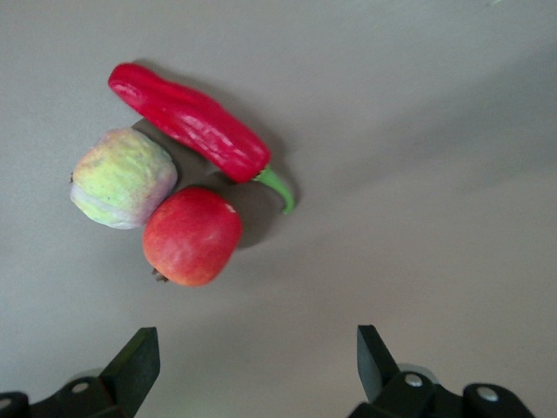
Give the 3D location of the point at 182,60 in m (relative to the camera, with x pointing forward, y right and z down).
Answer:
(0.264, -0.077, -0.118)

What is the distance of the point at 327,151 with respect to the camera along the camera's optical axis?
279mm

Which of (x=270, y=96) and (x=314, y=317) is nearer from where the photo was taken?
(x=270, y=96)

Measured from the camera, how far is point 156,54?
0.26 metres

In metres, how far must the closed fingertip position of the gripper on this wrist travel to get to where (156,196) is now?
0.15

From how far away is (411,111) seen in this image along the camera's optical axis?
10.15 inches

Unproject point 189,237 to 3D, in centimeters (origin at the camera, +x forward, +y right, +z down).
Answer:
(25.2, -6.8, 2.0)

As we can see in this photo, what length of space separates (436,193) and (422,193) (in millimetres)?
11

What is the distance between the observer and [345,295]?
13.12 inches

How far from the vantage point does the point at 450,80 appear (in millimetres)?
246

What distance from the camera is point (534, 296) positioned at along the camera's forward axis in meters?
0.31

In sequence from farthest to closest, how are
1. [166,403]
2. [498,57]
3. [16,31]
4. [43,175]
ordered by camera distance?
[166,403] → [43,175] → [16,31] → [498,57]

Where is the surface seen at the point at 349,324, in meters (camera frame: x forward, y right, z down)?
(0.347, 0.071, 0.118)

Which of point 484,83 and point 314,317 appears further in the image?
point 314,317

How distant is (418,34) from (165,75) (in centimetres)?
19.3

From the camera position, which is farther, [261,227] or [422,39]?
[261,227]

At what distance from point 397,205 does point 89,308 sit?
0.35 metres

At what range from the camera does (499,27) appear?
22.9 cm

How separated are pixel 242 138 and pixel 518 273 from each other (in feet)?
0.89

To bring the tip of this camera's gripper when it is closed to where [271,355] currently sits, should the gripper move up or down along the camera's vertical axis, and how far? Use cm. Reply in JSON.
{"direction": "down", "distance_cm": 10.4}

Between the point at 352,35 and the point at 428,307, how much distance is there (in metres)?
0.26

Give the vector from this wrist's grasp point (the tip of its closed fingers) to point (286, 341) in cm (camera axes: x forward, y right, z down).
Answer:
(20.4, 1.7, 8.4)

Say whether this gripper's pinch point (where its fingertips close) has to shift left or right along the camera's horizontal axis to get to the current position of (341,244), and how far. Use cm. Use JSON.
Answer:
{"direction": "right", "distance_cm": 6.7}

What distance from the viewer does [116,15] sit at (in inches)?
10.04

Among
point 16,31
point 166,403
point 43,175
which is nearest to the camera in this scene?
point 16,31

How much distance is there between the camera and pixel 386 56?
245 millimetres

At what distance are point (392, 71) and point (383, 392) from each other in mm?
222
